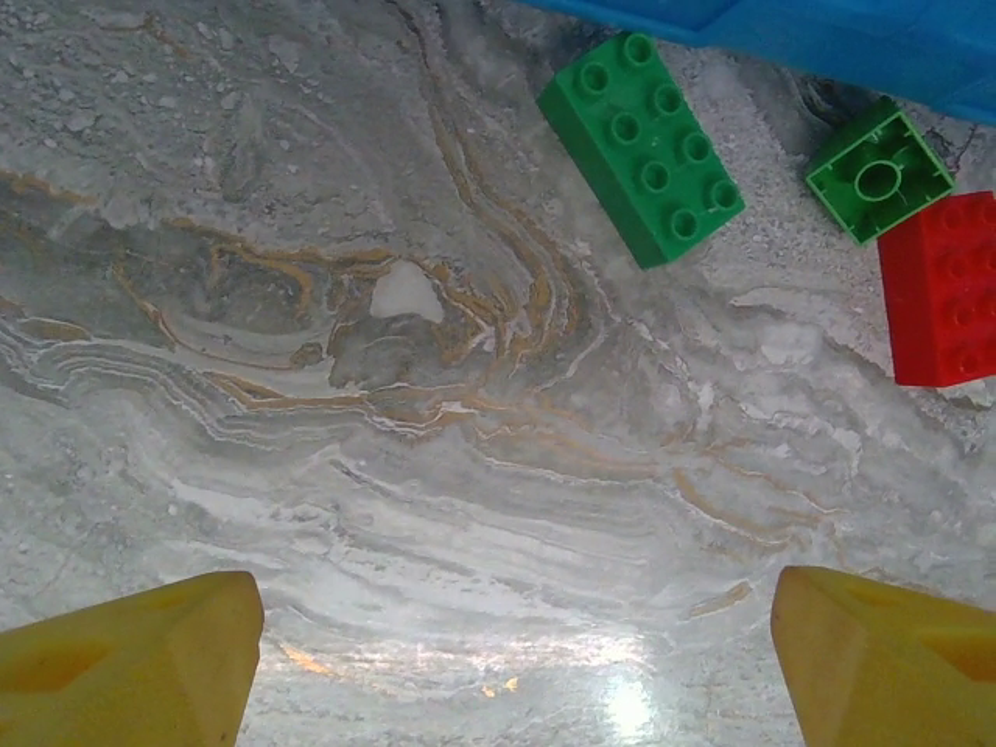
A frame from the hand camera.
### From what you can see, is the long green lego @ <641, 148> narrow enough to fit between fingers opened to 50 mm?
Yes

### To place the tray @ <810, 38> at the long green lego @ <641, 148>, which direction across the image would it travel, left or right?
Left

